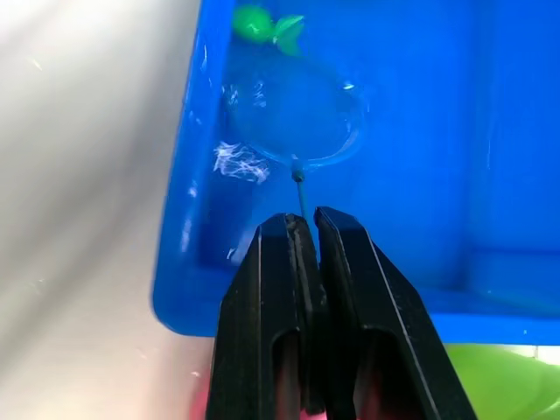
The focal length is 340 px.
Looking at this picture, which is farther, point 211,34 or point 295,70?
point 295,70

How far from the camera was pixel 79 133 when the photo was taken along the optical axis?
0.616 feet

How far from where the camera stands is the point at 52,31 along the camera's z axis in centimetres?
19.2

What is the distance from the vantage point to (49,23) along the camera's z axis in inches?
7.54

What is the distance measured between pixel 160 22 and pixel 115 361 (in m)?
0.20

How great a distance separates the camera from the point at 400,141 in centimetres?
20.4

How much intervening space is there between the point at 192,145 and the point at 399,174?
0.14 meters

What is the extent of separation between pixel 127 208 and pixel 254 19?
121 mm

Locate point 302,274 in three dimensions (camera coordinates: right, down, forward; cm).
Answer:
(0.4, 1.3, 6.8)

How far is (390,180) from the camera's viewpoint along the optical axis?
0.20 m

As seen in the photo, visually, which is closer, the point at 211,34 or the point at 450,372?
the point at 450,372

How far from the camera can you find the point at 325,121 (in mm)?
190

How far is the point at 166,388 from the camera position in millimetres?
181

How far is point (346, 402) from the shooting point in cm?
6.0

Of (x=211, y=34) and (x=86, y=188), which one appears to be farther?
(x=86, y=188)

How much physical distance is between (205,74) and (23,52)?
0.503 ft

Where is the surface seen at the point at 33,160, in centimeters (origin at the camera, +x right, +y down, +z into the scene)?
(-13.1, -2.5, 18.0)

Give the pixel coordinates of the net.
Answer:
(297,122)
